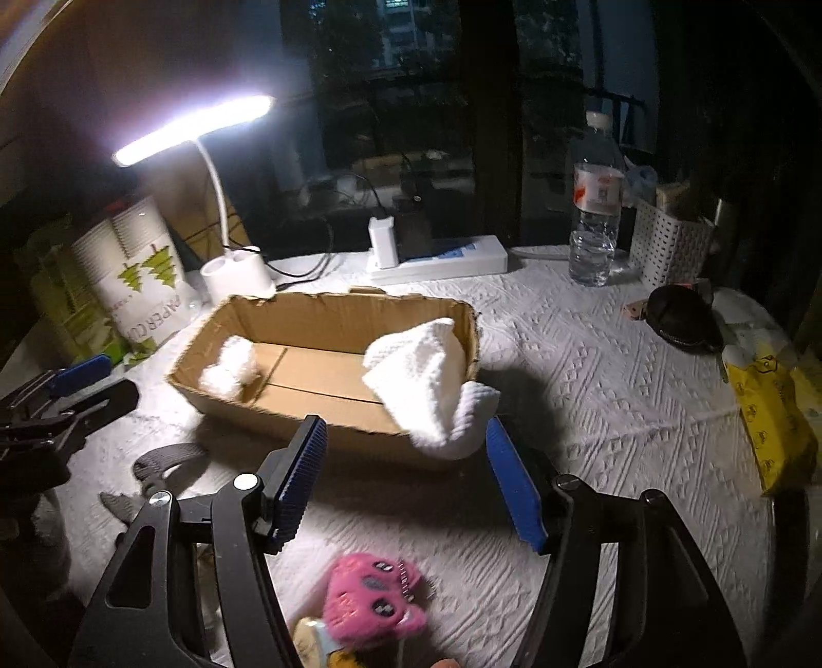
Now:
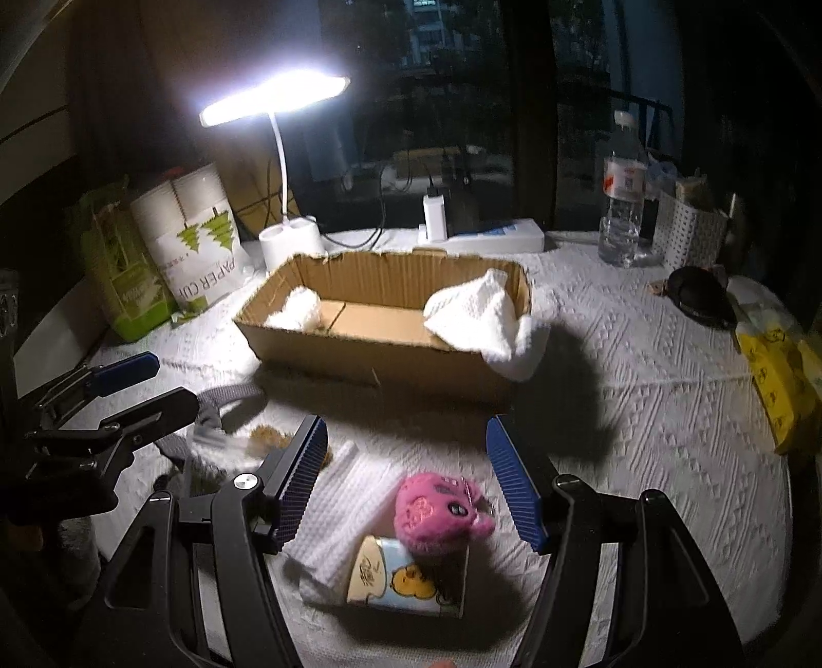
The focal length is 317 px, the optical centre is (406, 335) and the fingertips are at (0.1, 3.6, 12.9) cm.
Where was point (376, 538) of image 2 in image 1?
[312, 620]
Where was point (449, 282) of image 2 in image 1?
[392, 326]
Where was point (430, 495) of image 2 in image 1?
[356, 591]
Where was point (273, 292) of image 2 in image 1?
[209, 341]
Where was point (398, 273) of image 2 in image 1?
[337, 315]
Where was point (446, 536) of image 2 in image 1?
[369, 637]
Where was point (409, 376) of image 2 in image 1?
[340, 449]
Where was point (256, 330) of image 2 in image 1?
[189, 393]
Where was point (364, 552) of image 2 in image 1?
[299, 634]
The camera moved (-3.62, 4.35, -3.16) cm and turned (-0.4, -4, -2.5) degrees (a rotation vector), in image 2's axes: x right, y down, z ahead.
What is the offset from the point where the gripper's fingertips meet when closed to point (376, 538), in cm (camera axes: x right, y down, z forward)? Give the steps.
Match in image 1: (312, 620)
Lens distortion: too large to triangulate
Estimated depth: about 15.7 cm
Right of the camera: about -1.7 cm
Down from the camera: about 11.8 cm
From the fingertips = (right, down, depth) - fingertips = (-1.7, 11.8, 15.7) - (0.1, 3.6, 12.9) = (-1.8, 8.2, 2.8) cm
Is that point where the fingertips would close? no
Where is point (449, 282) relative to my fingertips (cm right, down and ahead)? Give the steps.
Match in image 1: (392, 326)
Lens distortion: small
With the camera's turn undone = (392, 326) rotated by (0.4, 4, 2.5) degrees = (415, 324)
Shift in y = 324 - 282 = 42 px
Pixels from centre = 324 - 335 = -11 px
Depth = (focal length * move down - pixels from centre * move ahead) / shift = (317 * 4.35 - (-11) * (-3.16)) / 42 = (1378.95 - 34.76) / 42 = 1344.19 / 42 = 32.0 cm
Right of the camera = (x - centre x) * depth / focal length = (449 - 406) * 32.0 / 317 = 4.3 cm
Down from the camera = (y - centre y) * depth / focal length = (282 - 335) * 32.0 / 317 = -5.4 cm
From the fingertips = (right, down, depth) - fingertips = (4.3, -5.4, 32.0) - (0.1, 3.6, 12.9) = (4.2, -9.0, 19.1) cm
Is that point where the fingertips would close? no
